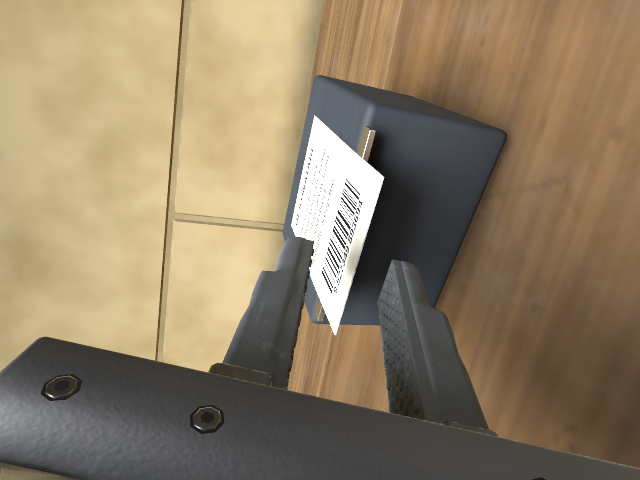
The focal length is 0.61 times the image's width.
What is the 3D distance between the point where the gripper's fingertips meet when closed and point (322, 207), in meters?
0.067

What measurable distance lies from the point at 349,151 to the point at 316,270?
0.066m

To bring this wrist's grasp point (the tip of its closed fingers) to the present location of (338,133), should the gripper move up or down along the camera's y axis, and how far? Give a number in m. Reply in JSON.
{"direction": "up", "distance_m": 0.066}

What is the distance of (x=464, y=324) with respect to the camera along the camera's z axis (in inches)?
8.20

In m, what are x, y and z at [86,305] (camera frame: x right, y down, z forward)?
(-0.359, 0.101, 0.605)

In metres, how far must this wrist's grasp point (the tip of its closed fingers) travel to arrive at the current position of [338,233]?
0.036

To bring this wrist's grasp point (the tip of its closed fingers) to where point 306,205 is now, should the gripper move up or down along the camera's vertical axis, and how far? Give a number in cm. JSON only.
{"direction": "up", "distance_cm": 3.3}

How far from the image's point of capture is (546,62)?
0.173 metres

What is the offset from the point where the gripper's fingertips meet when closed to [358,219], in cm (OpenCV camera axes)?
(0.6, -2.1, 1.3)

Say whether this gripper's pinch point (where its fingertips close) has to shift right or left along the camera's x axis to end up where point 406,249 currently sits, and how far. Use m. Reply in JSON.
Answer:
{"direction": "right", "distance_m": 0.035}

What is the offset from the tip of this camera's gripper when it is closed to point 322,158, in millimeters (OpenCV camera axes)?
(-9, -58, 67)

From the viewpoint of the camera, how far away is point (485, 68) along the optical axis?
21.1 cm

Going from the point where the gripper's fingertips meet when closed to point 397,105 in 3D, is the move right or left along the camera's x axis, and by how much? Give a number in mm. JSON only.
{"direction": "right", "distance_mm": 25}

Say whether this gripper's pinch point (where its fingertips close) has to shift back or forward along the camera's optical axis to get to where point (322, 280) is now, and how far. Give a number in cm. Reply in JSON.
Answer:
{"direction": "forward", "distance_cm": 4.9}

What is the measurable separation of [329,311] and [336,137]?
8.7 centimetres

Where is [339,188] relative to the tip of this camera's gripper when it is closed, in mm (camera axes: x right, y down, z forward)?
(-1, -37, 37)

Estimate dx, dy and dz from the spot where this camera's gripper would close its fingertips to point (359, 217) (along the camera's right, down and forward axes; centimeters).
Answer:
(0.6, -2.2, 1.2)

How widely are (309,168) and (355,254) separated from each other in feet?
0.313

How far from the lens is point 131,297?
2.034 ft

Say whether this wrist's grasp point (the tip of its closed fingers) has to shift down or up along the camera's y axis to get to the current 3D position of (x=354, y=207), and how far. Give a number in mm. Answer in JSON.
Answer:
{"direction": "up", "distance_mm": 26}
